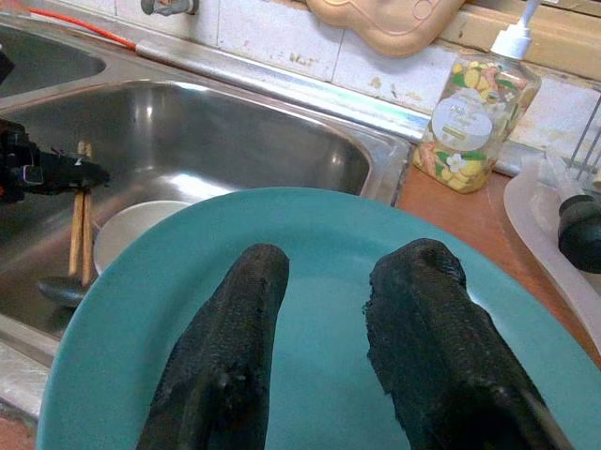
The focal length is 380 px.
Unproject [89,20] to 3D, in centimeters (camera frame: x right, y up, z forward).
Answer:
(-33.0, 31.8, 59.2)

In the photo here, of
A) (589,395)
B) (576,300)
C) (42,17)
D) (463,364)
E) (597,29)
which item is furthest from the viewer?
(42,17)

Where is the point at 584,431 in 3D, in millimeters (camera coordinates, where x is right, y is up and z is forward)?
(118, -87, 156)

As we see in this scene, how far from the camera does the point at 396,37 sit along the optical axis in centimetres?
44.7

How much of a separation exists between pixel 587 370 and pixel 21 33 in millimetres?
757

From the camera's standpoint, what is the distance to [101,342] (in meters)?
0.13

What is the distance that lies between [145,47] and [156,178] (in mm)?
205

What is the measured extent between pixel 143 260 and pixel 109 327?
1.32 inches

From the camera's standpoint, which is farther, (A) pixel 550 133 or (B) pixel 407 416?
(A) pixel 550 133

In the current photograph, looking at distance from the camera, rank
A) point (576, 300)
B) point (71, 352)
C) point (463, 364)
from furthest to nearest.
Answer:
point (576, 300), point (71, 352), point (463, 364)

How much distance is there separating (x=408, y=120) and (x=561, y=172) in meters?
0.18

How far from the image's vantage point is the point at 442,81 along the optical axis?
1.527 ft

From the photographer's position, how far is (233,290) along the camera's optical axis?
7.7cm

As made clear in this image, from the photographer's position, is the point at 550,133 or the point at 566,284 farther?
the point at 550,133

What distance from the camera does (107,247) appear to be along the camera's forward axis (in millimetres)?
383

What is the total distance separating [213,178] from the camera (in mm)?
534

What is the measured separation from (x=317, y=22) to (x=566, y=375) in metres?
0.47

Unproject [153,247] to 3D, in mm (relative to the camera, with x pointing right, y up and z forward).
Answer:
(-65, -11, 168)

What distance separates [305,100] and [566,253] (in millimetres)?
346

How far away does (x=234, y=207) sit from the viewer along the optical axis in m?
0.21

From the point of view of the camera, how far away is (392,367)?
0.259 feet

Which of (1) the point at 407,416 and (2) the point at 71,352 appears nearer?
(1) the point at 407,416

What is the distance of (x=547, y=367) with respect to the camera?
18.1 cm
